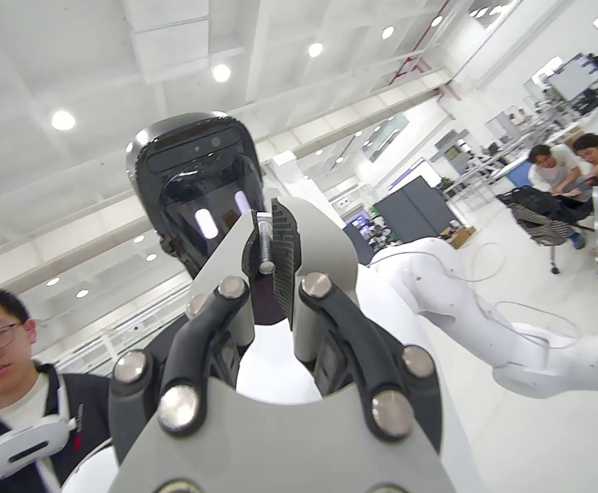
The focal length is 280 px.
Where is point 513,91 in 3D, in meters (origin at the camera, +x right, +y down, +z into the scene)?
(4.547, -3.252, 5.589)

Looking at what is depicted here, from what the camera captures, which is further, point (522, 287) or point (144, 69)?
point (144, 69)

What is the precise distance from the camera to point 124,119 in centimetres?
378.4

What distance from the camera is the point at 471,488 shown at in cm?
31.8

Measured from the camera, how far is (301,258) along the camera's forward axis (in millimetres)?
99

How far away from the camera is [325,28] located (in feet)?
14.24

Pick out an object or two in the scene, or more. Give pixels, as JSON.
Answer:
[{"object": "bolt", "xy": [262, 247]}]

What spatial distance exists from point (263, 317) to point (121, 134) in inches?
188.54

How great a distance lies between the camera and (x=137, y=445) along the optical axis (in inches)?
2.15

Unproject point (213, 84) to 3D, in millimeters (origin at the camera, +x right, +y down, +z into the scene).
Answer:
(-1389, -2532, 4153)

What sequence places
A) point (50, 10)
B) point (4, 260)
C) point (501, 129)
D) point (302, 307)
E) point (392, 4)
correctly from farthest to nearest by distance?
point (501, 129)
point (392, 4)
point (4, 260)
point (50, 10)
point (302, 307)

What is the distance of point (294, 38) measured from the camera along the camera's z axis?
418.5cm

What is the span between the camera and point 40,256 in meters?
4.01

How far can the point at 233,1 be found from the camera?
3315 millimetres

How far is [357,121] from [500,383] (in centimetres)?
638.5

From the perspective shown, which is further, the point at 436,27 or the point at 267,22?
the point at 436,27

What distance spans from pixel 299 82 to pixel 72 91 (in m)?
3.61

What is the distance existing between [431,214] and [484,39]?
15.538 feet
